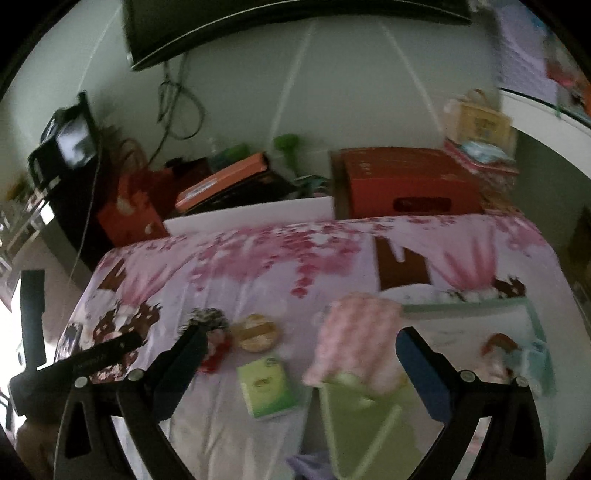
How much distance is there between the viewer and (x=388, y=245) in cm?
35.3

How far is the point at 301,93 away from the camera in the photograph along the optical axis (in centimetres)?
52.7

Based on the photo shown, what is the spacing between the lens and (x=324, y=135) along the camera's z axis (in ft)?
2.007

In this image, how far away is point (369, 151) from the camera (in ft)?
1.893

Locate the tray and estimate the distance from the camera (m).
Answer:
(480, 304), 0.213 m

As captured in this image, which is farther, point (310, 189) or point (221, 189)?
point (310, 189)

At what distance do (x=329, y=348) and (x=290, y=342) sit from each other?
0.097 meters

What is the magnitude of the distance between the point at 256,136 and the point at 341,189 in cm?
32.1

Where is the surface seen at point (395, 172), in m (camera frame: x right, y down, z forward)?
(0.218, -0.199, 0.455)

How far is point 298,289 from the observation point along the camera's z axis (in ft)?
1.059

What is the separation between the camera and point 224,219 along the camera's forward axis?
0.472 meters

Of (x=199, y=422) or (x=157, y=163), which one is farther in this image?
(x=157, y=163)

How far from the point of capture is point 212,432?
0.186 m

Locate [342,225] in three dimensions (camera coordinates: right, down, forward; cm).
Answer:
(8.0, -6.4, 41.1)

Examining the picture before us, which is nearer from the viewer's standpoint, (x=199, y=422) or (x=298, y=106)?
(x=199, y=422)

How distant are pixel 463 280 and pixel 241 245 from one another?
38.2 cm

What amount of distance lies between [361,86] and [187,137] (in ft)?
1.906

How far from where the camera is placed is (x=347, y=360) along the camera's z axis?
0.548 feet
